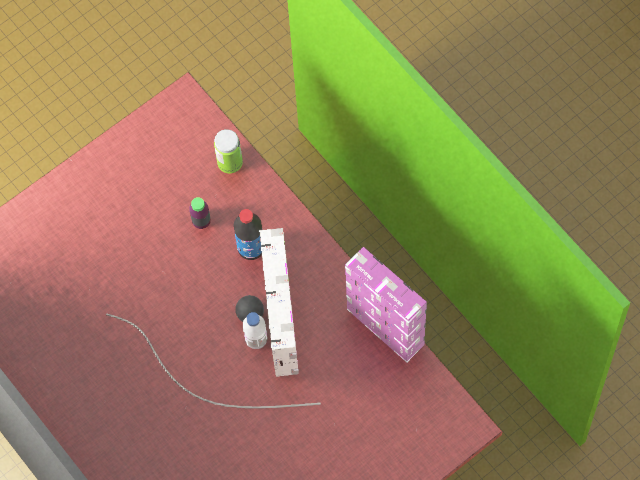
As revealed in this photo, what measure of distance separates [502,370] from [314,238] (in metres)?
0.927

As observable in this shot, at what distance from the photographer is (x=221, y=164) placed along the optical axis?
497.9 centimetres

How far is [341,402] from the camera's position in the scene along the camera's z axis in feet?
15.743

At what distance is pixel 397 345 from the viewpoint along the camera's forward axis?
15.689ft

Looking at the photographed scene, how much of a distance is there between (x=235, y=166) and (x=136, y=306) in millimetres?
413

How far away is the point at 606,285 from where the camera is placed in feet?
15.020

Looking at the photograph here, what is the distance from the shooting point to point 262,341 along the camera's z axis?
482.1 cm

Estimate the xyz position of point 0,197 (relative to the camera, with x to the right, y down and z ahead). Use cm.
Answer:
(-90.0, -12.0, 587.2)

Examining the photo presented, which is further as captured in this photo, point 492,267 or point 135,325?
point 492,267

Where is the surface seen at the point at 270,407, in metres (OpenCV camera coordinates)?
(-0.114, 0.385, 4.794)

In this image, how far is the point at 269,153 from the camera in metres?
5.900

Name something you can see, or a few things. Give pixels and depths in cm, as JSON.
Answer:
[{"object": "ball", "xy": [248, 307], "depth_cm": 482.1}]

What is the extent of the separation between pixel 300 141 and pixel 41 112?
2.457ft

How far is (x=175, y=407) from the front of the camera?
4.805m

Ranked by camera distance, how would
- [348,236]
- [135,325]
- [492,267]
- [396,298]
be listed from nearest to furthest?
[396,298] → [135,325] → [492,267] → [348,236]

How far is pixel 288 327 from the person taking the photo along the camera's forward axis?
15.300 ft

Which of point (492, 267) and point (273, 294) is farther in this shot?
point (492, 267)

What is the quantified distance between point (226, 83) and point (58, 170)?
1055 millimetres
